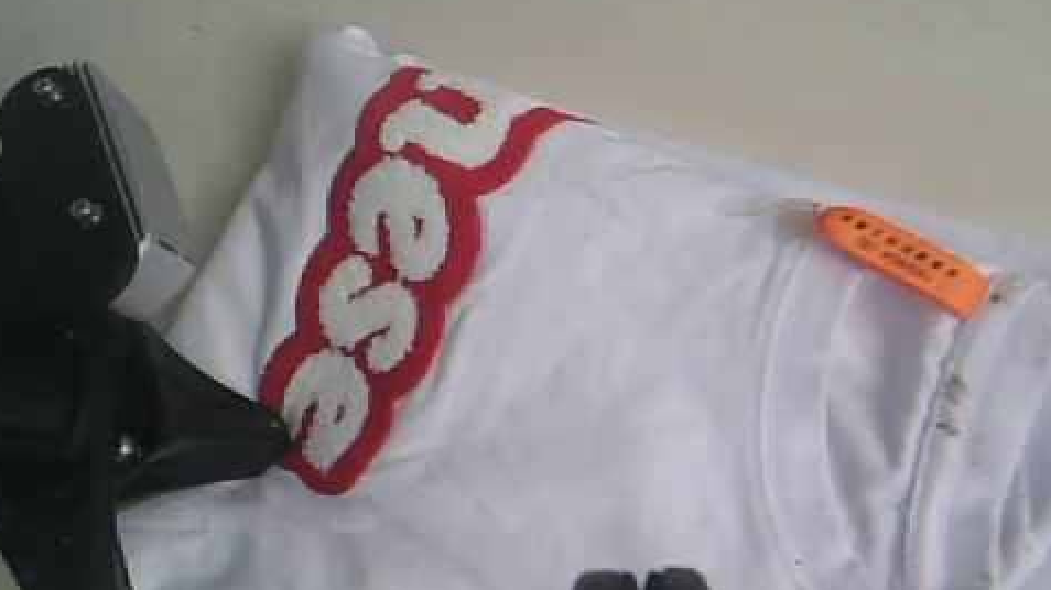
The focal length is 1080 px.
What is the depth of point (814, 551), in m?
0.331
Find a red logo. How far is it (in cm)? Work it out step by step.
Pixel: (443, 139)
Edge pixels: (291, 428), (482, 83)
Size in pixels = √((482 − 291)² + (428 − 83)²) = 394 px
Actual size ≈ 14.8 cm
Depth = focal length × actual size / size in pixels = 1080 × 14.8 / 394 = 40.6 cm
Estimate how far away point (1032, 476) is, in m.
0.317
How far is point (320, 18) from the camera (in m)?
0.458
